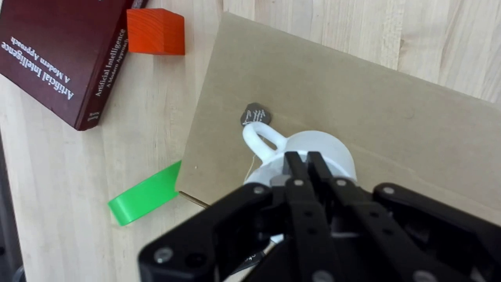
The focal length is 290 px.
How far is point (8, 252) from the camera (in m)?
2.01
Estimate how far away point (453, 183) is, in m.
0.26
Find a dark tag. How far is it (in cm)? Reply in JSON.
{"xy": [255, 114], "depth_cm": 29.0}
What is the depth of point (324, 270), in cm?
7.1
